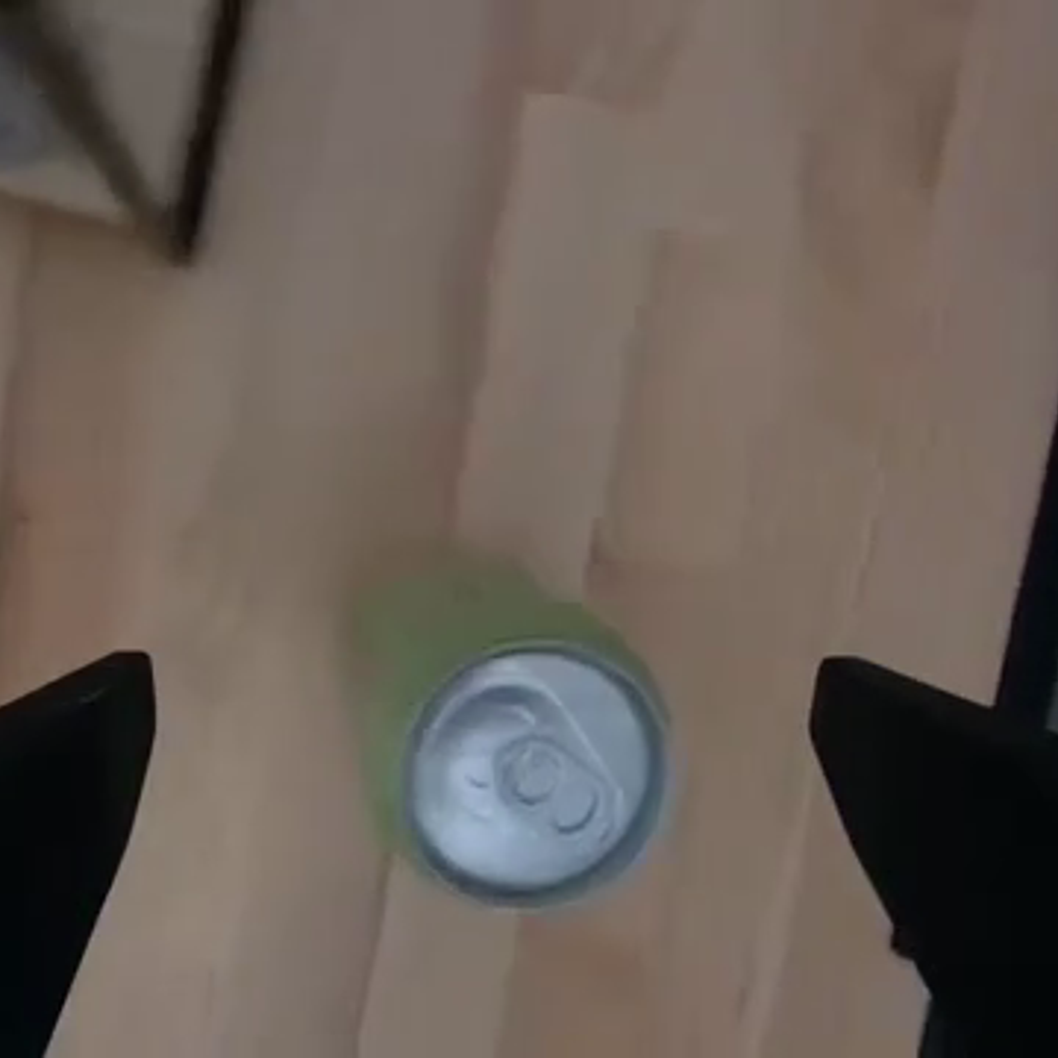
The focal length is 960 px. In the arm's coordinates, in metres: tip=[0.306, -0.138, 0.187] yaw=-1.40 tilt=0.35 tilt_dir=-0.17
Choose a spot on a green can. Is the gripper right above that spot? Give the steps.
Green can: pixel (533, 768)
Where the gripper would land: (367, 588)
Gap right in the picture ~ 0.022 m
Gap up in the picture ~ -0.025 m
Picture right, in the arm's axes = (cos(yaw), sin(yaw)) = (cos(-1.40), sin(-1.40)) = (0.170, -0.985)
Picture up, in the arm's axes = (-sin(yaw), cos(yaw)) = (0.985, 0.170)
Move = gap right * picture right + gap up * picture up = 0.022 * (0.170, -0.985) + (-0.025) * (0.985, 0.170) = (-0.021, -0.026) m
Goal = tip + move = (0.306, -0.138) + (-0.021, -0.026) = (0.285, -0.164) m
Distance to move = sqrt((-0.021)**2 + (-0.026)**2) = 0.033 m
Lined up (within 0.02 m)? 0.033 >= 0.02, so no
